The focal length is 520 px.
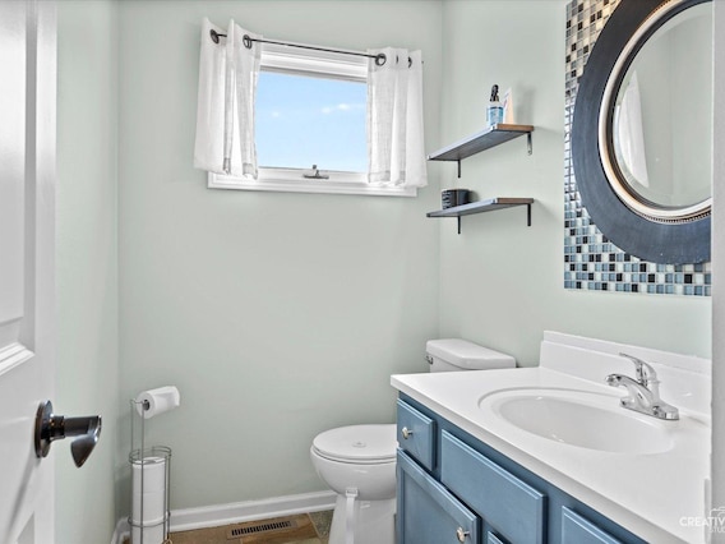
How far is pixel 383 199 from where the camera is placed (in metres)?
2.65

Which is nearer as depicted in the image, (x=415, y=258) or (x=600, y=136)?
(x=600, y=136)

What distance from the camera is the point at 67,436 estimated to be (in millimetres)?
670

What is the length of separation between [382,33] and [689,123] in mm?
1755

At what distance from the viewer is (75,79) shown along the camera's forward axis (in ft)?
5.23

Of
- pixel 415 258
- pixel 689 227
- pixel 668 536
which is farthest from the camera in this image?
pixel 415 258

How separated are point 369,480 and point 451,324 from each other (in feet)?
3.03

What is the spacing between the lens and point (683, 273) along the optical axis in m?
1.29

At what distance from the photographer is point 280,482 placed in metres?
2.53

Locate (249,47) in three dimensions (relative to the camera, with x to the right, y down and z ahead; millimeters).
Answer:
(-522, -1036, 2393)

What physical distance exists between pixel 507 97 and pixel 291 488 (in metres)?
2.04

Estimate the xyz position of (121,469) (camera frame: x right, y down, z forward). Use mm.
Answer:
(-1070, 878, 2311)

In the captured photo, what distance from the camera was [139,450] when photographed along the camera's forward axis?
233 centimetres

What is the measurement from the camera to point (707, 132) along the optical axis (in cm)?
124

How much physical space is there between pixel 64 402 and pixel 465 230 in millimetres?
1747

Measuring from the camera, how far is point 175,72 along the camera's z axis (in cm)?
237

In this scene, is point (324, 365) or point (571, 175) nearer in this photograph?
point (571, 175)

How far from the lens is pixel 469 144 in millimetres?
2158

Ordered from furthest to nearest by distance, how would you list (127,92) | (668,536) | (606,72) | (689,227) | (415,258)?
(415,258), (127,92), (606,72), (689,227), (668,536)

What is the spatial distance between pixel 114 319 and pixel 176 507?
36.3 inches

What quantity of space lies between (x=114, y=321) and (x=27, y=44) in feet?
5.87

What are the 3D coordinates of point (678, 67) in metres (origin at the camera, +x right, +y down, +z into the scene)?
(0.82, -0.53, 1.33)

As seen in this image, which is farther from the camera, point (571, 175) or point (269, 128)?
point (269, 128)
